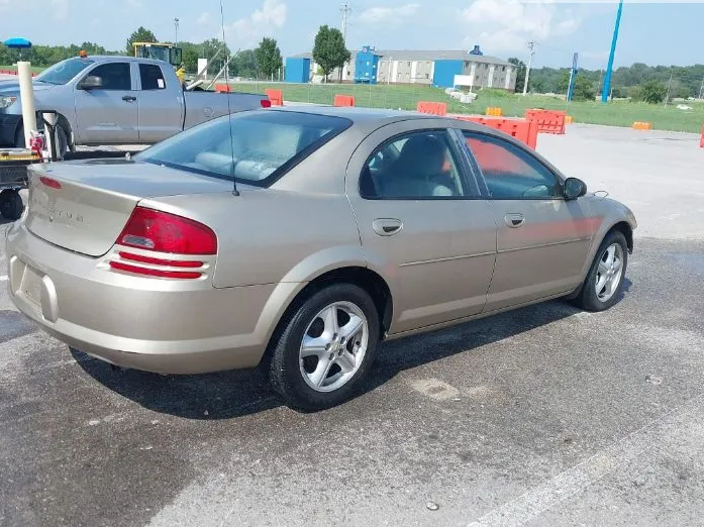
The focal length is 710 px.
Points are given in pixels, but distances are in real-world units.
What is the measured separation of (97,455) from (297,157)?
1783 millimetres

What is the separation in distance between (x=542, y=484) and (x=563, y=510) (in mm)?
209

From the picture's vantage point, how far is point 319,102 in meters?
46.4

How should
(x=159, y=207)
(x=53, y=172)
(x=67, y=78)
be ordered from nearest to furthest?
(x=159, y=207)
(x=53, y=172)
(x=67, y=78)

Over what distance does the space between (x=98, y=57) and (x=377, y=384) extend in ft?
34.2

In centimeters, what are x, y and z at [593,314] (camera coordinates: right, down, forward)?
(199, 42, 595)

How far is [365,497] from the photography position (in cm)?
304

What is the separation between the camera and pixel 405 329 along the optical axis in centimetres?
418

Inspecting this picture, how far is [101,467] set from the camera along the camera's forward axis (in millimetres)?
3094

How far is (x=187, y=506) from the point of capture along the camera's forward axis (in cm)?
287

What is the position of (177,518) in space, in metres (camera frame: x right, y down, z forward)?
(-0.70, 1.02, 2.79)

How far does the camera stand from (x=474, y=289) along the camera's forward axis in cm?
448

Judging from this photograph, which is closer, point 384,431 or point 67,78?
point 384,431

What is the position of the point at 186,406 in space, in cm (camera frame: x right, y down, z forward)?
(-89, 77, 377)

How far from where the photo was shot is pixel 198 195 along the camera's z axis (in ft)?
10.7

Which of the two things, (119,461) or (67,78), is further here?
(67,78)

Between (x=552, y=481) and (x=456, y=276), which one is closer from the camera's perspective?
(x=552, y=481)

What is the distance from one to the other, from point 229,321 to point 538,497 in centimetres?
159

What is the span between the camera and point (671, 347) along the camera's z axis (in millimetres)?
5251

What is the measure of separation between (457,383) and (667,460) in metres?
1.24

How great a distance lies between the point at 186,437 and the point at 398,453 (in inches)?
40.7

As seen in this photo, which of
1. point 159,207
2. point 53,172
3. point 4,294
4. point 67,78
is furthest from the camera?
point 67,78

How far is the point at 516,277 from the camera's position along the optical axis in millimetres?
4787
